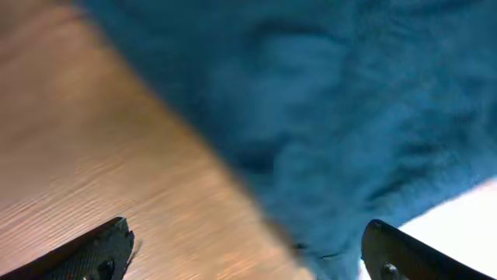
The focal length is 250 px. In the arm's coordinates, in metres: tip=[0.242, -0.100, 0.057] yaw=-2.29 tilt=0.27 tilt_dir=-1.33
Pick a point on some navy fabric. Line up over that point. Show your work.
Navy fabric: pixel (311, 101)
Spot straight below the gripper: (229, 170)
Offset right in the picture ≈ 0.053 m
Offset up in the picture ≈ 0.044 m
Picture right, in the arm's axes = (cos(yaw), sin(yaw)) = (cos(-2.29), sin(-2.29)) = (-0.659, -0.752)
Picture up, in the arm's axes = (-sin(yaw), cos(yaw)) = (0.752, -0.659)
Move = offset right · picture right + offset up · picture up = 0.053 · (-0.659, -0.752) + 0.044 · (0.752, -0.659) = (-0.002, -0.069) m
New position = tip + move = (0.242, -0.100) + (-0.002, -0.069) = (0.240, -0.169) m
Length of the move = √((-0.002)² + (-0.069)²) = 0.069 m
Lined up before moving (within 0.02 m)? 0.069 ≥ 0.02, so no
